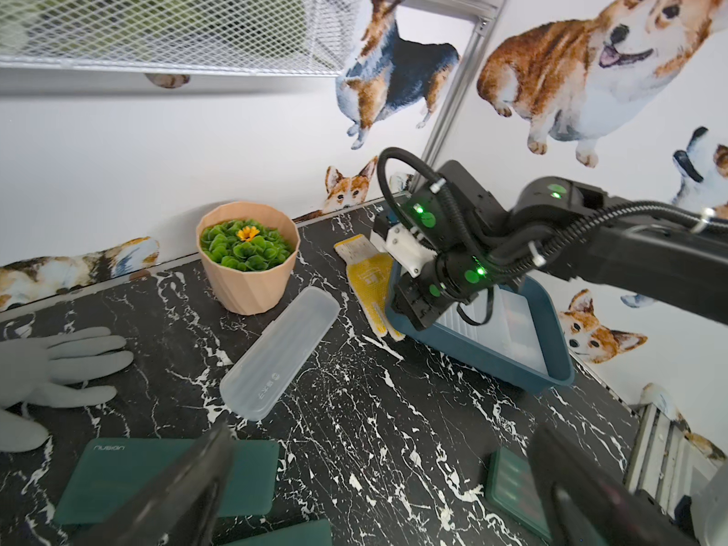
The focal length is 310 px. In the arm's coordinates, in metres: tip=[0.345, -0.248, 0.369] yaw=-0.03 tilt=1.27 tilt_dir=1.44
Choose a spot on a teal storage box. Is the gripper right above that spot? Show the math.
Teal storage box: at (453, 344)
Spot straight below the gripper: below the image
Offset right in the image ≈ 0.213 m
Offset up in the image ≈ 0.241 m
Image right, in the arm's axes = (cos(yaw), sin(yaw)) = (cos(-0.03), sin(-0.03)) = (1.000, -0.030)
Image up, in the arm's axes = (-sin(yaw), cos(yaw)) = (0.030, 1.000)
Move = offset right · image right + offset up · image up = 0.213 · (1.000, -0.030) + 0.241 · (0.030, 1.000) = (0.220, 0.235) m
Target = tip + move = (0.345, -0.248) + (0.220, 0.235) = (0.565, -0.013) m
Length of the move = √(0.220² + 0.235²) = 0.322 m
Lined up (within 0.02 m)? 0.322 ≥ 0.02, so no
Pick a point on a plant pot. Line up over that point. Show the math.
Plant pot: at (250, 292)
Spot straight below the gripper: below the image
Offset right in the image ≈ -0.109 m
Offset up in the image ≈ 0.247 m
Image right, in the arm's axes = (cos(yaw), sin(yaw)) = (cos(-0.03), sin(-0.03)) = (1.000, -0.030)
Image up, in the arm's axes = (-sin(yaw), cos(yaw)) = (0.030, 1.000)
Move = offset right · image right + offset up · image up = -0.109 · (1.000, -0.030) + 0.247 · (0.030, 1.000) = (-0.102, 0.250) m
Target = tip + move = (0.345, -0.248) + (-0.102, 0.250) = (0.243, 0.002) m
Length of the move = √((-0.102)² + 0.250²) = 0.270 m
Already lined up (within 0.02 m)? 0.270 ≥ 0.02, so no
